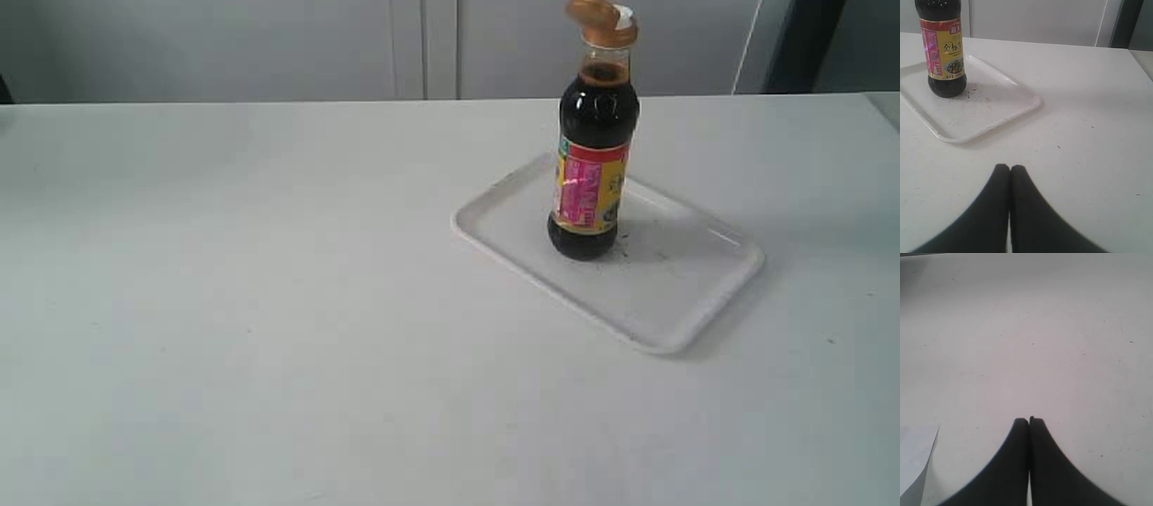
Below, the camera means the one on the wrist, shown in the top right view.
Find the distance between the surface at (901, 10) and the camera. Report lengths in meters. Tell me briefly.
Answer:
The distance from the camera to the surface at (901, 10) is 0.967 m.
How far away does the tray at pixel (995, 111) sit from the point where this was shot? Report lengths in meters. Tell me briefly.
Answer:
The camera is separated from the tray at pixel (995, 111) by 0.427 m.
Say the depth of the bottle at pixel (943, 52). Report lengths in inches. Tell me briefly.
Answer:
The bottle at pixel (943, 52) sits 15.3 in from the camera.
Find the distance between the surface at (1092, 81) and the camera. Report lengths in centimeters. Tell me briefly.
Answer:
In this image, the depth of the surface at (1092, 81) is roughly 53.8 cm.
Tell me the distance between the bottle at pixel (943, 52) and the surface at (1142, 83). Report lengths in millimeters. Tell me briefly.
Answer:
The distance separating the bottle at pixel (943, 52) and the surface at (1142, 83) is roughly 397 mm.
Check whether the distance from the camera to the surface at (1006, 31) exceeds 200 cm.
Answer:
No.
